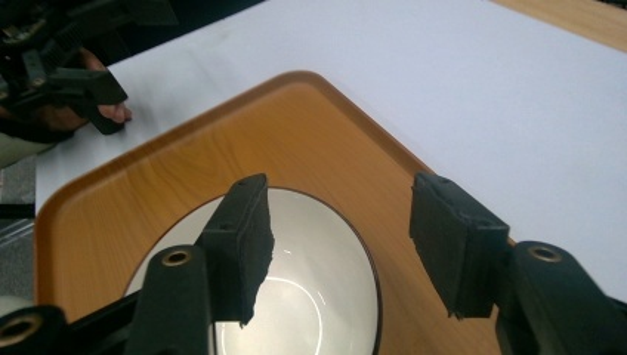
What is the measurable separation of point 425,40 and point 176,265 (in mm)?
341

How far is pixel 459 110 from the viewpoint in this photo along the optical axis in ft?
0.872

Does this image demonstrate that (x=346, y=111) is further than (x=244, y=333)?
Yes

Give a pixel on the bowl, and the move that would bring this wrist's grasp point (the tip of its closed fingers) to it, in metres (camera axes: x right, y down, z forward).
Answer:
(311, 296), offset (-0.010, 0.060, 0.067)

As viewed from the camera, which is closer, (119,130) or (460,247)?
(460,247)

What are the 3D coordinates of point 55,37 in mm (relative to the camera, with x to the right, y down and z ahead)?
(-199, -108, 246)

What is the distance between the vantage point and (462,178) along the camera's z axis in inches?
8.97

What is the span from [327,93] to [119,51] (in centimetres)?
19.5

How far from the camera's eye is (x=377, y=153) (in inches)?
9.81

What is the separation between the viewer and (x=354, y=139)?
262 millimetres

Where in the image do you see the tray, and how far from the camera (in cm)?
(111,215), 25.7 cm

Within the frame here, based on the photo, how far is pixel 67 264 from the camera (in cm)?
23.7

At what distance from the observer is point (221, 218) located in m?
0.077

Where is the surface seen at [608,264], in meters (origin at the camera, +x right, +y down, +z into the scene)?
(0.166, 0.049, 0.180)

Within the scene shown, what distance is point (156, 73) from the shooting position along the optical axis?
37.6cm

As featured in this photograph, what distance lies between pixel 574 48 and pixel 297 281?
31.9 centimetres

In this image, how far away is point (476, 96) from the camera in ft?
0.891

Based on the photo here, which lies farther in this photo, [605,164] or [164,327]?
[605,164]

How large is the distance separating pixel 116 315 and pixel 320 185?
183 millimetres
